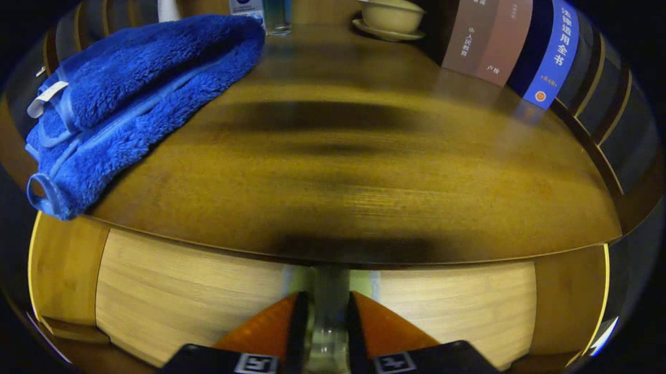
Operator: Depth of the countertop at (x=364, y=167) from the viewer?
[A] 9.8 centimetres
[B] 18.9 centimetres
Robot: A
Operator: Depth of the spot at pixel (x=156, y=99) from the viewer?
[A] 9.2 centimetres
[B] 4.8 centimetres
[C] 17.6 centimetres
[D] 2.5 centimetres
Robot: A
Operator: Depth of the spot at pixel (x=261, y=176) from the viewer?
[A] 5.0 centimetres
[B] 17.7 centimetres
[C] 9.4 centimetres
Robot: C
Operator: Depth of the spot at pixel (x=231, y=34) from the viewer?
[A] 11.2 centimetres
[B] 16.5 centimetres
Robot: A
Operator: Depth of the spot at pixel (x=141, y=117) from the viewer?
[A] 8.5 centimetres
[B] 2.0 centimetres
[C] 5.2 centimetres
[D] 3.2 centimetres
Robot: A
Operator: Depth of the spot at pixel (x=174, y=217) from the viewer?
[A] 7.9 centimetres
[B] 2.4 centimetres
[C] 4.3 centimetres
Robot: A
